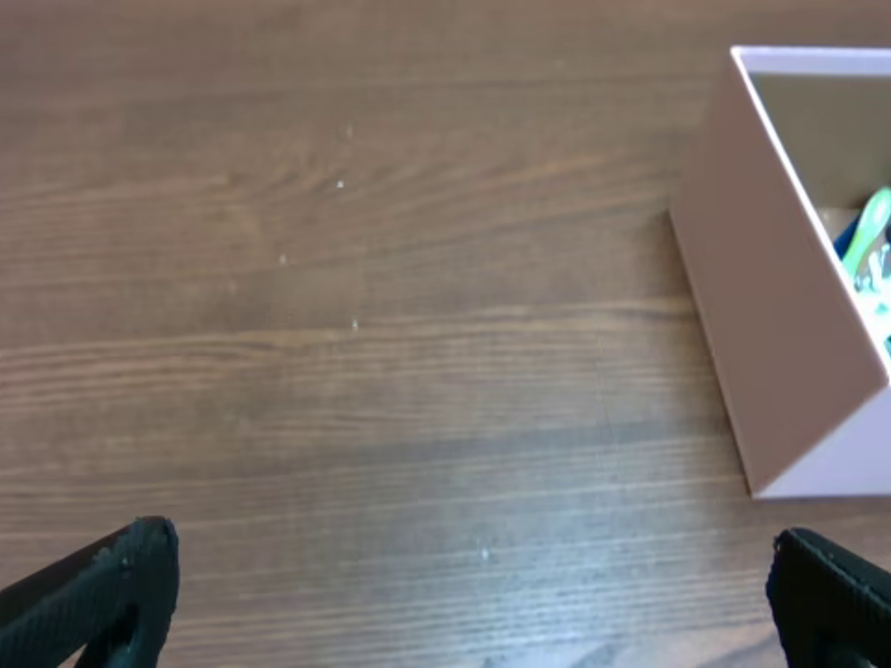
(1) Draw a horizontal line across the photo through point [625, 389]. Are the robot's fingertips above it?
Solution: no
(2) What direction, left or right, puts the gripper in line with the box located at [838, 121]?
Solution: right
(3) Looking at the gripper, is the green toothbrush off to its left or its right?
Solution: right
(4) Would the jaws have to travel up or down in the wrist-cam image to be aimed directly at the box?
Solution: up
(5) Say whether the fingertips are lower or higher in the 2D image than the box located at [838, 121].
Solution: lower
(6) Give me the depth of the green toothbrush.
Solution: around 13.7 in
